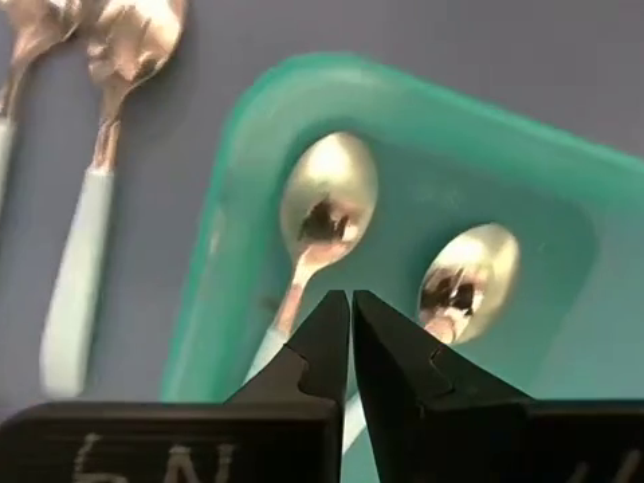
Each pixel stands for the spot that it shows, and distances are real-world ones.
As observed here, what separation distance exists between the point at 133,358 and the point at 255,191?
0.268 feet

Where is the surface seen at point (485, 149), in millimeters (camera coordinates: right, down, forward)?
(54, -30, 144)

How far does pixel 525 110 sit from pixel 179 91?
0.374 ft

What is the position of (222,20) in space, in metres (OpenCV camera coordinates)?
(-0.032, -0.071, 0.139)

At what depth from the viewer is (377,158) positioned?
14.6 cm

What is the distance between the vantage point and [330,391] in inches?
2.39

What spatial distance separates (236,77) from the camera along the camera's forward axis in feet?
0.469

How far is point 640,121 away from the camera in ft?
0.462

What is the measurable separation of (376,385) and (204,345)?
0.098 meters

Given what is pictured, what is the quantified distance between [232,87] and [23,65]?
7.2cm

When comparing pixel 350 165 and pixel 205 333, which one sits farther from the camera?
pixel 205 333

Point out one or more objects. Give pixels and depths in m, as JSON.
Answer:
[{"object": "teal bin", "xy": [239, 176], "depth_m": 0.150}]

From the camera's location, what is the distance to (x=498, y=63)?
0.139 metres

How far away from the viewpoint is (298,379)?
2.49 inches

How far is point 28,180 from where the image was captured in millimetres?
153

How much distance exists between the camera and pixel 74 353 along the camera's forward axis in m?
0.157

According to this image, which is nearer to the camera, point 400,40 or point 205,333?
point 400,40

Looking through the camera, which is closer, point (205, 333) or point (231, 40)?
point (231, 40)
